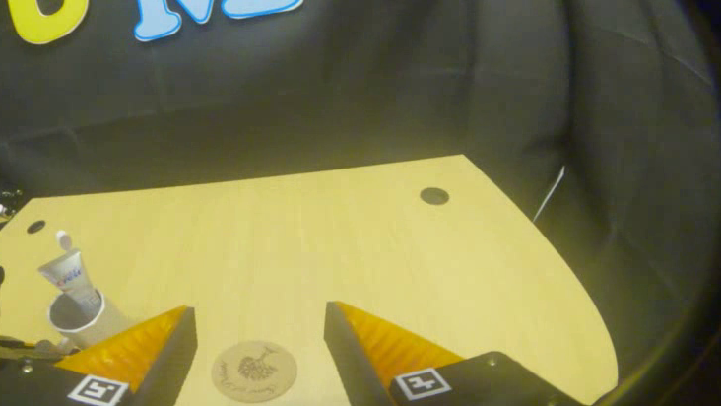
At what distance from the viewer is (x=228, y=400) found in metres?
0.24

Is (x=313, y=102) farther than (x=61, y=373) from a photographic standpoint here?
Yes

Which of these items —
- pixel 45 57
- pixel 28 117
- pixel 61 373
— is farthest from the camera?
pixel 28 117

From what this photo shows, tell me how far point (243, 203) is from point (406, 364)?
0.51m

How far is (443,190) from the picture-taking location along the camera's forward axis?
593mm

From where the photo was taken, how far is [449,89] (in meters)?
0.61

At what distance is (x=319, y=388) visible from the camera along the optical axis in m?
0.27

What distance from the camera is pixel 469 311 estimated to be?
14.01 inches

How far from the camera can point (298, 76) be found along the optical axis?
55.2 centimetres

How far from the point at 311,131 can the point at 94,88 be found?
0.52m

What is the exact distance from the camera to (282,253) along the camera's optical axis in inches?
17.40

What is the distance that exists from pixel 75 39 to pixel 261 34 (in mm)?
449

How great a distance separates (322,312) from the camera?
35.6cm

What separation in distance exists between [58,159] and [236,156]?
511mm

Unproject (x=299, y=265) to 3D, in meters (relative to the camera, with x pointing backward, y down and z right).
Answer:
(-0.423, 0.098, -0.079)

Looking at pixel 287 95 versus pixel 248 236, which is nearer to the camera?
pixel 248 236

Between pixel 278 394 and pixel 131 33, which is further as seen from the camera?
pixel 131 33

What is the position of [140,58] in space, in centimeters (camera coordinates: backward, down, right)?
(-46.9, -33.9, -42.9)

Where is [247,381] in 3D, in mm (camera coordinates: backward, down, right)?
(-262, 210, -94)

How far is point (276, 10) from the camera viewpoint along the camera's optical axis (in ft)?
1.53

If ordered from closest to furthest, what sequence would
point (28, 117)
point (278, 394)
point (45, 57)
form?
point (278, 394) < point (45, 57) < point (28, 117)

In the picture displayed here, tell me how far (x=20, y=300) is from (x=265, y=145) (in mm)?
592

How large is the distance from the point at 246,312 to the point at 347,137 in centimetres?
44.0
